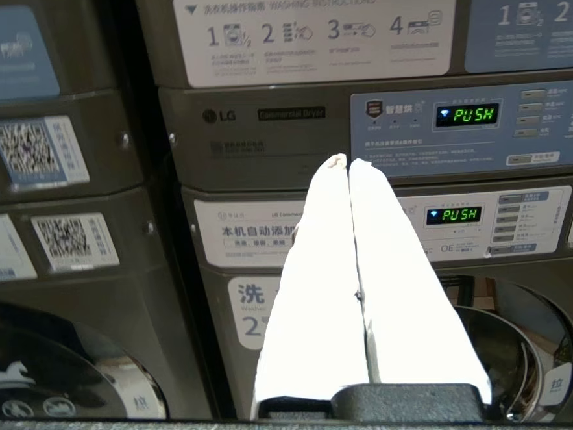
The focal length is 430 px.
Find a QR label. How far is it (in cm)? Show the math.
Location: (76, 239)
Edge pixels: (42, 244), (111, 239)
Size in pixels = sqrt((111 - 42)**2 + (244 - 239)**2) = 69 px
Physical size ~ 9.5 cm
Depth = focal length * physical size / size in pixels = 430 * 9.5 / 69 = 59.2 cm
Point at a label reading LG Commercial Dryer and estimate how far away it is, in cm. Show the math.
Location: (364, 29)
Edge pixels: (181, 42), (452, 25)
Size in pixels = sqrt((452 - 181)**2 + (42 - 25)**2) = 272 px
Physical size ~ 28.5 cm
Depth = focal length * physical size / size in pixels = 430 * 28.5 / 272 = 45.1 cm
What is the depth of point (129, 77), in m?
0.518
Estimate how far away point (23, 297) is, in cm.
62.6
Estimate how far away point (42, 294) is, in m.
0.626
